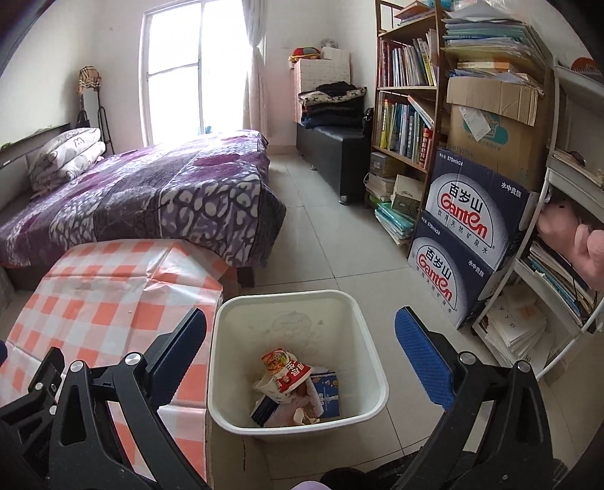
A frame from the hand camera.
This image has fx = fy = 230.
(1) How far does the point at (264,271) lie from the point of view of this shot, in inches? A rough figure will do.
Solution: 33 in.
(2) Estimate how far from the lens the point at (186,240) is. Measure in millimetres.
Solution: 566 mm.
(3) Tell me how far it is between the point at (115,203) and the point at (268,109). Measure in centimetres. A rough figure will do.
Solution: 210 cm.
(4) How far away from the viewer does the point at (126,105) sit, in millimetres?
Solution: 1718 mm.
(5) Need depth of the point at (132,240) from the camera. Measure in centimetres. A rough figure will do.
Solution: 51 cm.
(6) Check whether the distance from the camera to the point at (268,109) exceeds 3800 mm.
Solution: No.
